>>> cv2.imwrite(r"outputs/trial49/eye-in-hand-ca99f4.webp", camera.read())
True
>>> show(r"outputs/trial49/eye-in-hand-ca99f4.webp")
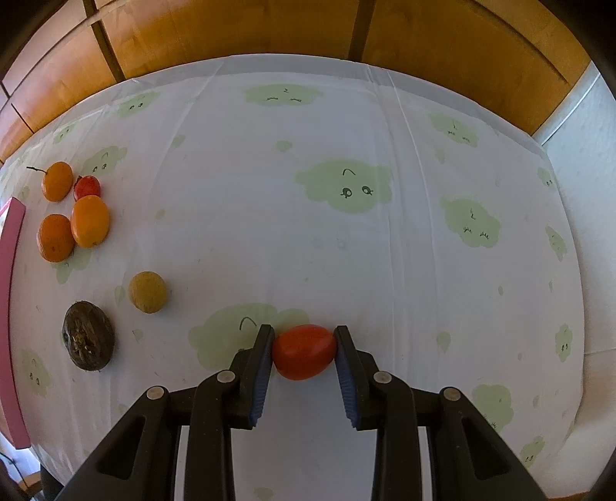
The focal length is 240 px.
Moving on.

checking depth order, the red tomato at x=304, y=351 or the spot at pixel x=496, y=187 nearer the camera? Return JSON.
{"result": "red tomato at x=304, y=351"}
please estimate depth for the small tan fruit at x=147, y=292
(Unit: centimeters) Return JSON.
{"result_cm": 10.7}
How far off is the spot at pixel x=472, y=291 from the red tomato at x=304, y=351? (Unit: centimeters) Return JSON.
{"result_cm": 12.6}
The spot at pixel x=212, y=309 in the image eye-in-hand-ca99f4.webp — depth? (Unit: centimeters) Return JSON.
{"result_cm": 12.3}
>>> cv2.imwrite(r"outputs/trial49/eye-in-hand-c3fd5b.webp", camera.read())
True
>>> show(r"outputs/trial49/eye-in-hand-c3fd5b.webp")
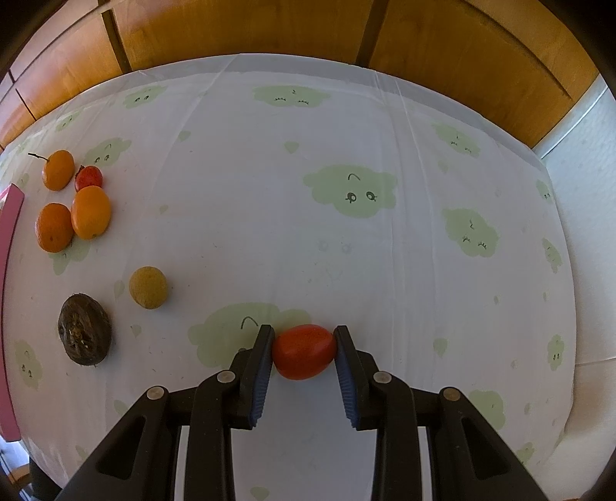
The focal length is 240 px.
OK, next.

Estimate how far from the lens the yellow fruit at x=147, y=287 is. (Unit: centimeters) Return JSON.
{"result_cm": 10.5}
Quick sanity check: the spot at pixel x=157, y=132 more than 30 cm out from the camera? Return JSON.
{"result": false}
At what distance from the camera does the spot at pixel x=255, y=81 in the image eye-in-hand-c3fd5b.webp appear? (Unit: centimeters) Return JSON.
{"result_cm": 18.1}
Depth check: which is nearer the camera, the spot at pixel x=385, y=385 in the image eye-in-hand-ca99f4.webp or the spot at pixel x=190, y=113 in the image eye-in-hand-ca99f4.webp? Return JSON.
{"result": "spot at pixel x=385, y=385 in the image eye-in-hand-ca99f4.webp"}
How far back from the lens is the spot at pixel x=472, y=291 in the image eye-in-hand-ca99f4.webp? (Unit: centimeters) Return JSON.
{"result_cm": 13.6}
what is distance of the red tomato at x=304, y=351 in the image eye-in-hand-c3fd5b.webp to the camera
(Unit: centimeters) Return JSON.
{"result_cm": 10.4}
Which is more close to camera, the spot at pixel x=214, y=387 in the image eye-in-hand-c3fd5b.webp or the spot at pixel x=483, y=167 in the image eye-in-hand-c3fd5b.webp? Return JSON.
{"result": "spot at pixel x=214, y=387 in the image eye-in-hand-c3fd5b.webp"}
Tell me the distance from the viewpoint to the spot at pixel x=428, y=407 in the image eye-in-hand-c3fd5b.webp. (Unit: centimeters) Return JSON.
{"result_cm": 6.4}
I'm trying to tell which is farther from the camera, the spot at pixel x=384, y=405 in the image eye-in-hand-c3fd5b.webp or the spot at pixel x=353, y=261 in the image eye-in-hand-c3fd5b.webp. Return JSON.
{"result": "spot at pixel x=353, y=261 in the image eye-in-hand-c3fd5b.webp"}
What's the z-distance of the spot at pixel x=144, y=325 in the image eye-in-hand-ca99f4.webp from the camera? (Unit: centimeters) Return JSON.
{"result_cm": 11.6}
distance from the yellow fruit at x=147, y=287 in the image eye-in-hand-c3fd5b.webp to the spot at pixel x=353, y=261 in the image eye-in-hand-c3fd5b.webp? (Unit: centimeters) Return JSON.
{"result_cm": 11.8}
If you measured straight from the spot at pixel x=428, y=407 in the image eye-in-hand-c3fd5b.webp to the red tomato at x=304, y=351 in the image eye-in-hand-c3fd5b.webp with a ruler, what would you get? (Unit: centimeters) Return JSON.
{"result_cm": 6.0}
